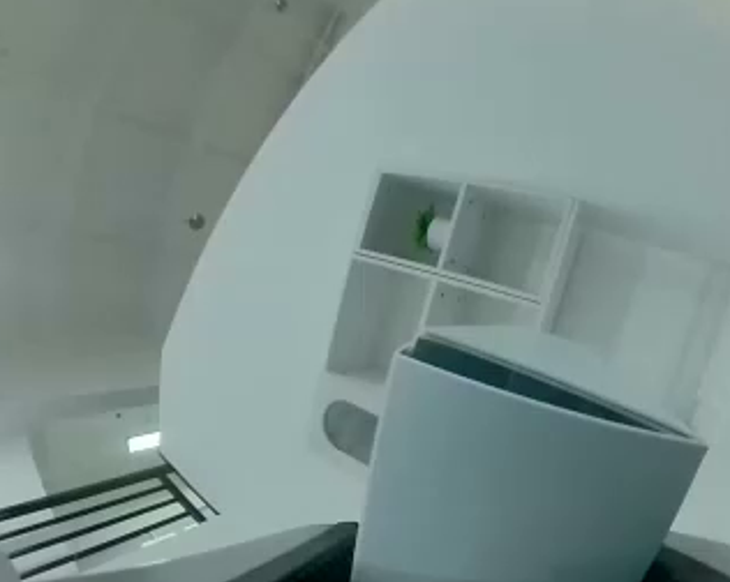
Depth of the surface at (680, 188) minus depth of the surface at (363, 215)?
-510 mm
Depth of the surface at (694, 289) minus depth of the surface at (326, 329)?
-796 mm
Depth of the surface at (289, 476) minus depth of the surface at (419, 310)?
325 mm
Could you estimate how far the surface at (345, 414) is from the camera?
1098 mm
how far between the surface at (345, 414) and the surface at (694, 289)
1142 mm
